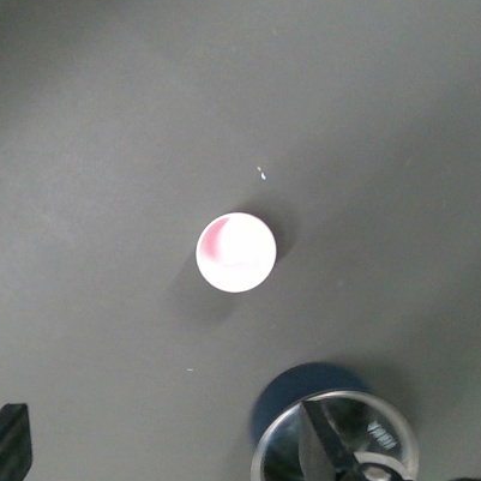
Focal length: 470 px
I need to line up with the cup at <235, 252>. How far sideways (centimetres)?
right: 5.3 cm

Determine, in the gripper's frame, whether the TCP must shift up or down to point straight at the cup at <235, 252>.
up

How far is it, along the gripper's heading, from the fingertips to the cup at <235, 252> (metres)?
0.346 m

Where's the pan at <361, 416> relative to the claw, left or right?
right

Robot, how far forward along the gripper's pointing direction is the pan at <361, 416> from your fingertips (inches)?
11.8 in

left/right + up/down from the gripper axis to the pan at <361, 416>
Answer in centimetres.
right: 18.0 cm / down: 12.9 cm

